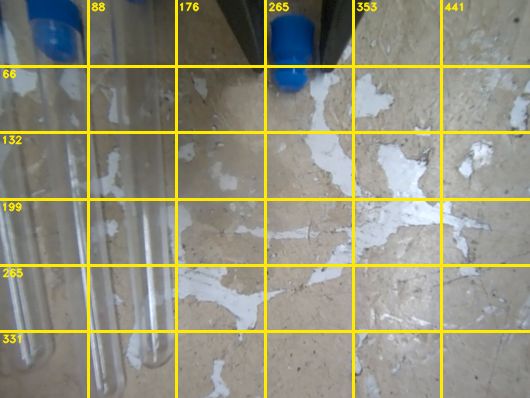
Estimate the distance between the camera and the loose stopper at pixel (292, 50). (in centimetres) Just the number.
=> 8.7
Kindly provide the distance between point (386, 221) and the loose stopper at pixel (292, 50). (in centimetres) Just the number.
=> 7.0
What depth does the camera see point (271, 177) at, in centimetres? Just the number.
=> 10.2
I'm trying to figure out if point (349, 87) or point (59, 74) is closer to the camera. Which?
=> point (349, 87)
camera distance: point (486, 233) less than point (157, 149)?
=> Yep.
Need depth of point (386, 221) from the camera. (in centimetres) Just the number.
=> 9.3
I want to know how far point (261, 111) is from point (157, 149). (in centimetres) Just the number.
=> 4.8
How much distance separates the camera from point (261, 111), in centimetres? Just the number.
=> 10.2
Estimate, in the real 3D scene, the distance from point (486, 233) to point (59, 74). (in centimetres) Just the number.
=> 19.1
